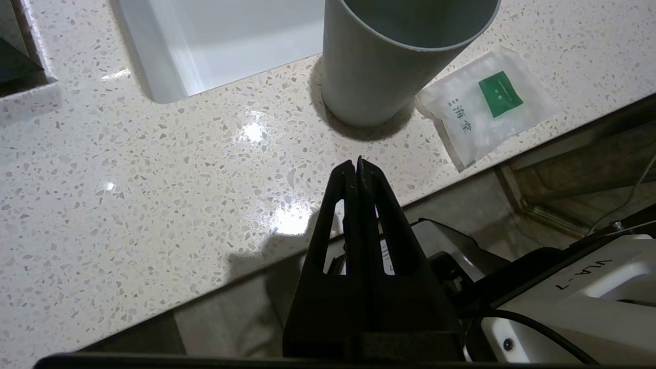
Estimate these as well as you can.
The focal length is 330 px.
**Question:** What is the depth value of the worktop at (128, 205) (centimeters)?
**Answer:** 21.3 cm

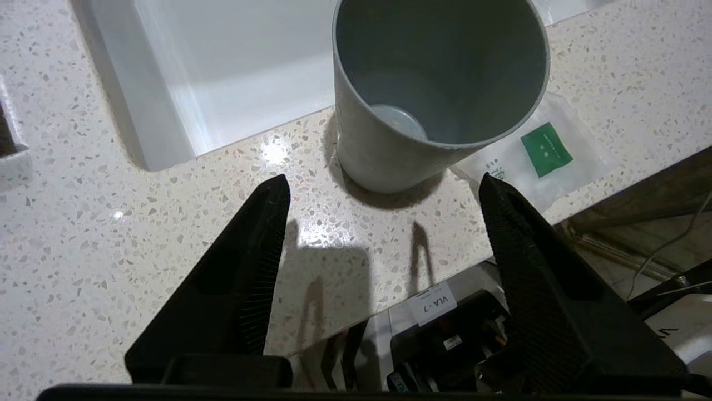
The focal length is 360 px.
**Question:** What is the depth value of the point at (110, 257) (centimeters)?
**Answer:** 20.1 cm

